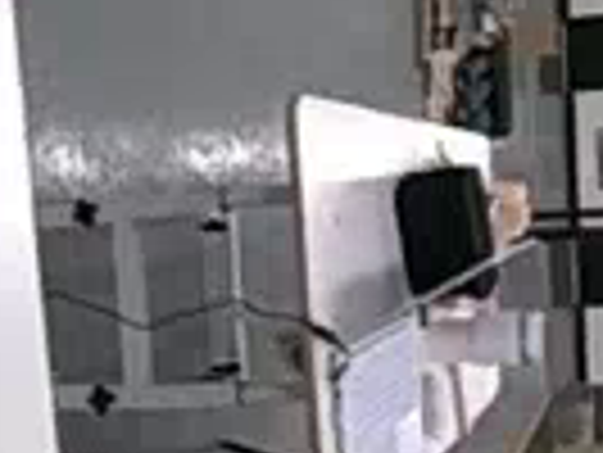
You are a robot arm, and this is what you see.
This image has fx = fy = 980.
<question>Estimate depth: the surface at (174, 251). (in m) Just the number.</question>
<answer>2.33</answer>
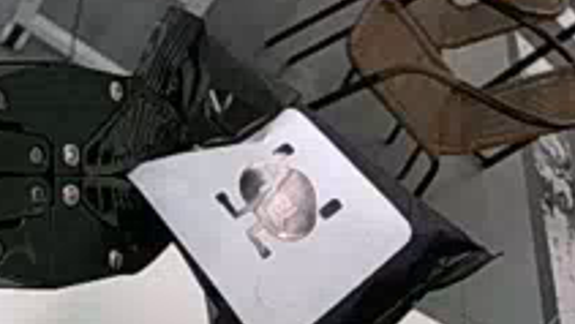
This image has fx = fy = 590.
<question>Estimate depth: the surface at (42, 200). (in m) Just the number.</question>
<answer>0.15</answer>
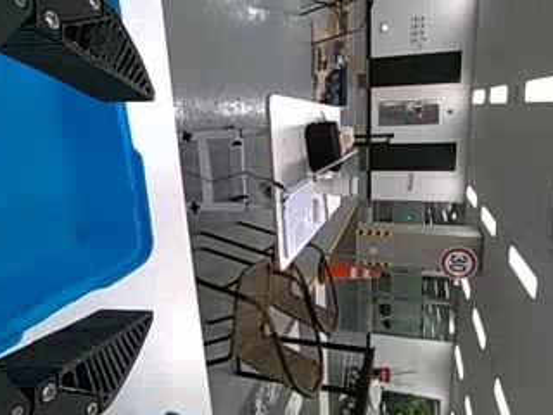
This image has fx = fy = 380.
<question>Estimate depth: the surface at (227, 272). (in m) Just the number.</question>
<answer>2.44</answer>
